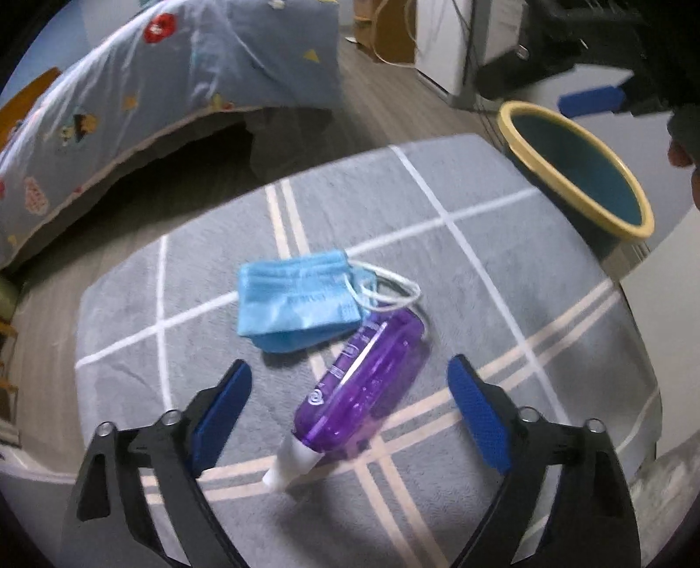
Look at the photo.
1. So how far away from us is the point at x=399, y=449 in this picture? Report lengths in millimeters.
134 mm.
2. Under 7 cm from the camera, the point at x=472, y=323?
No.
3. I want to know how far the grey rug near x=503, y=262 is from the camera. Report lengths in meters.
0.184 m.
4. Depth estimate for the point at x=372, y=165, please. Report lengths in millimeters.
239 mm.
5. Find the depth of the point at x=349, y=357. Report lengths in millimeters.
136 mm.
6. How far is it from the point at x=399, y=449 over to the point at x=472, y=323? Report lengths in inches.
3.7 in.
